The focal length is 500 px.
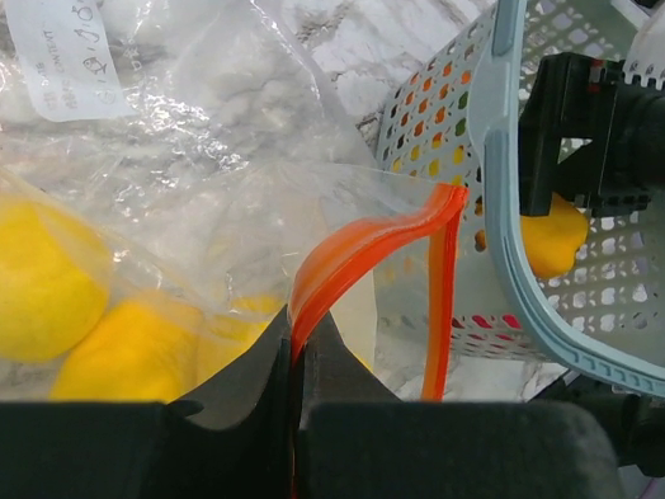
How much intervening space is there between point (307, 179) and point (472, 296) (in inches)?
6.52

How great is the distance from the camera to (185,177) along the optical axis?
34.3 cm

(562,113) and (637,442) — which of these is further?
(637,442)

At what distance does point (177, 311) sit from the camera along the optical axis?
27.8 cm

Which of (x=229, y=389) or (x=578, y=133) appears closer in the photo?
(x=229, y=389)

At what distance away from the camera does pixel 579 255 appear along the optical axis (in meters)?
0.407

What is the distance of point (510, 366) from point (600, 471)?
497 mm

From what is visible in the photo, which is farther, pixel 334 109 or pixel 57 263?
pixel 334 109

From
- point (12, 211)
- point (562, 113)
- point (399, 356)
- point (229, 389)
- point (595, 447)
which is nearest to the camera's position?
point (595, 447)

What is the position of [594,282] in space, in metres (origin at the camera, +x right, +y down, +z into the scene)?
(0.206, 0.026, 0.390)

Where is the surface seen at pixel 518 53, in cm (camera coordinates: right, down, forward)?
(10.8, -11.4, 28.9)

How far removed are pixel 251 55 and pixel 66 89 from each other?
0.145 meters

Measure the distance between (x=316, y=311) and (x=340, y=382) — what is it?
3.1 centimetres

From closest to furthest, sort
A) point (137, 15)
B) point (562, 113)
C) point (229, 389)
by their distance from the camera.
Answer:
1. point (229, 389)
2. point (562, 113)
3. point (137, 15)

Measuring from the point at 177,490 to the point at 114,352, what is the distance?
0.747ft

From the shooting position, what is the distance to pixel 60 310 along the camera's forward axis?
234 mm

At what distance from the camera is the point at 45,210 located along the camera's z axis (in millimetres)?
252

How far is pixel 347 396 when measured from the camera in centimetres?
7.9

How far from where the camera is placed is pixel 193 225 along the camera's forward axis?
0.338 meters

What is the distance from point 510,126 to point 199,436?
0.856ft

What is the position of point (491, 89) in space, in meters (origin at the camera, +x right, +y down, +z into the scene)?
(0.092, -0.092, 0.288)

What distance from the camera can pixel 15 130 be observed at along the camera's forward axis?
0.290m

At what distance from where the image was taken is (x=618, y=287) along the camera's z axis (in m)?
0.372
